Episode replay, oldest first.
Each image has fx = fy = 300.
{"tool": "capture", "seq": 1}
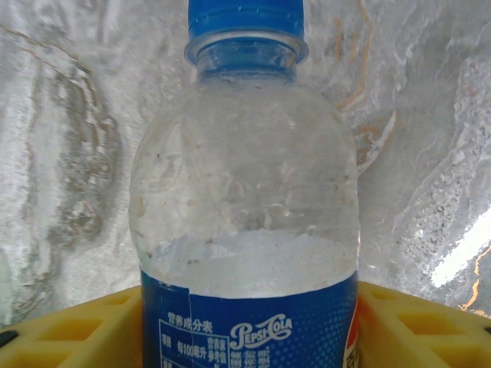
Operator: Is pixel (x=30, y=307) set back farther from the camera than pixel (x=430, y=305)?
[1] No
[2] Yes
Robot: 2
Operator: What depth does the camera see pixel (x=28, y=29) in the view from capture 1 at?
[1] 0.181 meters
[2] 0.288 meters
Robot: 1
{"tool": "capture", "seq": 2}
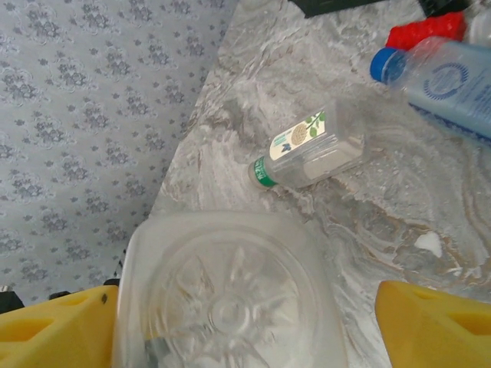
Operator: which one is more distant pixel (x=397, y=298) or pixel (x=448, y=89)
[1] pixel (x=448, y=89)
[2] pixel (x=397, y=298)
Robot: 1
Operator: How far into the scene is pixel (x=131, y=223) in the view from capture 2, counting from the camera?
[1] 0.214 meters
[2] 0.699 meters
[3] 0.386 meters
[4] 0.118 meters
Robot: 2
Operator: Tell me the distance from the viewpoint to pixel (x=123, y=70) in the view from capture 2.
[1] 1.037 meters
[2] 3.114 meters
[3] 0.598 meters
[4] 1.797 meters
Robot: 3
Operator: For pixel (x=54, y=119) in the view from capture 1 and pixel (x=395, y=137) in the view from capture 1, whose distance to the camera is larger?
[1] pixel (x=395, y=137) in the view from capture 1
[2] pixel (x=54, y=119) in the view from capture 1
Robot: 2
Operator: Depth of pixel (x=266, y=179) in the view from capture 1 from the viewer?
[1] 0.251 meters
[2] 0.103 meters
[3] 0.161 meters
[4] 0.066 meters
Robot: 4
